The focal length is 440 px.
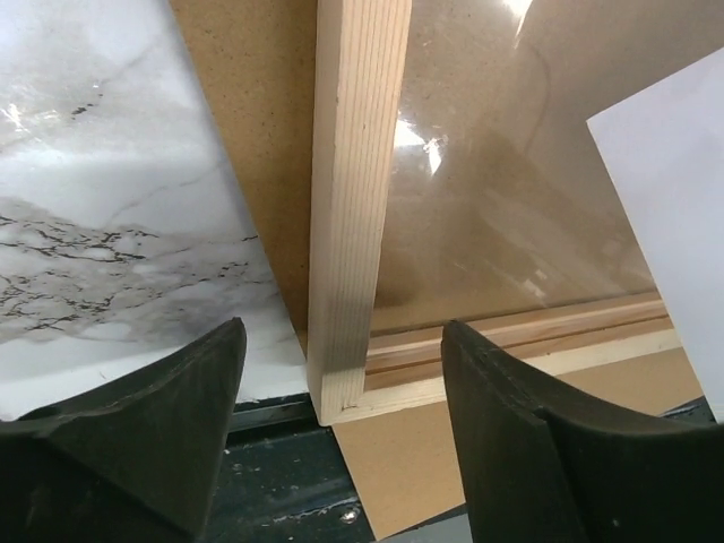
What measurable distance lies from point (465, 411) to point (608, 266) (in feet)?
0.376

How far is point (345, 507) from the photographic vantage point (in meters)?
0.244

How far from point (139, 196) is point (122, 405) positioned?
62 mm

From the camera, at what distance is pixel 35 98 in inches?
3.87

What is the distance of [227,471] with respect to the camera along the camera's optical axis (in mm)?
199

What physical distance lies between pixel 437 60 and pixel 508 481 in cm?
10.3

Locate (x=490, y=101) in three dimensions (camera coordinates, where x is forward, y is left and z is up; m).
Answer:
(0.130, -0.037, 0.052)

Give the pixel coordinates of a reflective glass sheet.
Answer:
[509, 204]

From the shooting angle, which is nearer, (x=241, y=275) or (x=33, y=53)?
(x=33, y=53)

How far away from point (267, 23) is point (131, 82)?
0.035 meters

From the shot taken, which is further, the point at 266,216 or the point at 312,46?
the point at 266,216

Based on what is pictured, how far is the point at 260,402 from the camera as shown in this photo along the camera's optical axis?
0.591 ft

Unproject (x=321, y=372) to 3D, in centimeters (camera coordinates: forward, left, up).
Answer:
(14.1, 1.4, -3.0)

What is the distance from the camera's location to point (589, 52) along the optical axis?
13.1 cm

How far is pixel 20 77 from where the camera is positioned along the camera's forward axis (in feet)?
0.314

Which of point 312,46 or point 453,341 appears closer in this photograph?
point 312,46

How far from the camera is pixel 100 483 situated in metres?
0.066

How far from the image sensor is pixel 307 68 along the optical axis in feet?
0.360
